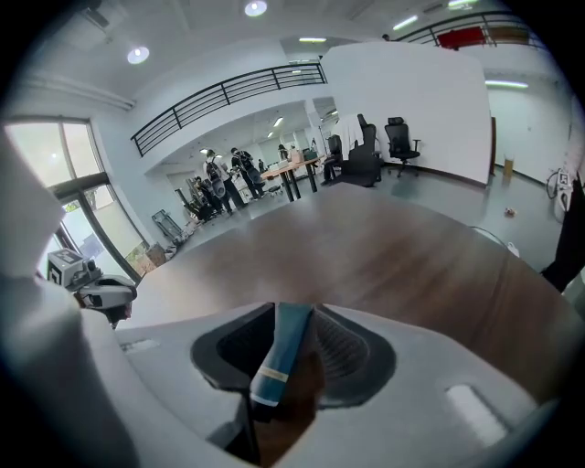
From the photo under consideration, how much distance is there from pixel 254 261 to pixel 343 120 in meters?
1.885

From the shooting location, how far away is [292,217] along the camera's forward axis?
330mm

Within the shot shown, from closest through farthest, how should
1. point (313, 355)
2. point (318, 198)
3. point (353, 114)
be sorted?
point (313, 355), point (318, 198), point (353, 114)

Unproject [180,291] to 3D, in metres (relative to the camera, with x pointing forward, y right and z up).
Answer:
(0.225, -0.233, -0.115)

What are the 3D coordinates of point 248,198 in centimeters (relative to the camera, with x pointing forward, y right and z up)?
(395.6, -137.2, 109.8)

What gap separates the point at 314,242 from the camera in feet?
0.740

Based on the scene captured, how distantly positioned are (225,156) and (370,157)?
5041 millimetres

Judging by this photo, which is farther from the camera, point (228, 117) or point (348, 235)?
point (228, 117)

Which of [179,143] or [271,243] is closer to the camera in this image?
[271,243]

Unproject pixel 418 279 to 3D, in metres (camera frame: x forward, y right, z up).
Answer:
(0.115, 0.135, -0.048)

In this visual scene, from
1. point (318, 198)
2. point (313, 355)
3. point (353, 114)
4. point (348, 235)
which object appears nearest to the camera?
point (313, 355)

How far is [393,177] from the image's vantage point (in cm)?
221.4

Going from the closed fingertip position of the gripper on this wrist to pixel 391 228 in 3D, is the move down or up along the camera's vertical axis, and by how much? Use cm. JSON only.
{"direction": "up", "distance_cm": 6.5}

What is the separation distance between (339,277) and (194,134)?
14.790 feet

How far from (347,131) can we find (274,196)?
2.612m

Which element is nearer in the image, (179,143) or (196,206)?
(179,143)

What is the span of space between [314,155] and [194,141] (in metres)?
3.612

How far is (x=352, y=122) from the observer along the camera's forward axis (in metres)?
1.252

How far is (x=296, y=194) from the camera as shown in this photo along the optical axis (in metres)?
2.307

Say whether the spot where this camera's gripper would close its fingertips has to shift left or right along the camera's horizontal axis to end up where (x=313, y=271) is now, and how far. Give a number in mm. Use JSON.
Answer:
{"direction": "right", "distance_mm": 34}

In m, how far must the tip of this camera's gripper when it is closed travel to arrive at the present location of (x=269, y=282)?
0.083

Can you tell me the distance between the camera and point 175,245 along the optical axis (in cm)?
286.2

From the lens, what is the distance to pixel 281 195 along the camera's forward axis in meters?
3.547

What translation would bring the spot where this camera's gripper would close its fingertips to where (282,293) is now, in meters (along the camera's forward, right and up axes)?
(0.056, -0.007, -0.020)

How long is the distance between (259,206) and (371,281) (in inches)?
135.98

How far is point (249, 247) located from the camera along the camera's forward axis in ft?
0.909

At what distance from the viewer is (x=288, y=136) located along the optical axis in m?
4.447
